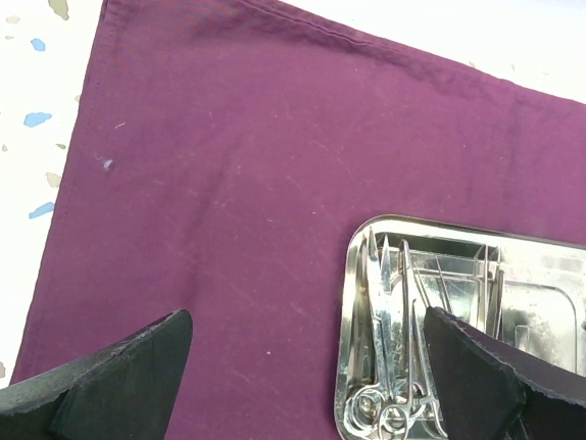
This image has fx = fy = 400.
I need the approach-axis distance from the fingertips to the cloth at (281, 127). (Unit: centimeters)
17.1 cm
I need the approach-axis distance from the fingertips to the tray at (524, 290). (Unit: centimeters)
10.5 cm
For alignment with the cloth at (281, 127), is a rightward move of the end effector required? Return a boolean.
false
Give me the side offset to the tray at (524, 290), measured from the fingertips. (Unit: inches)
right: 6.5 in
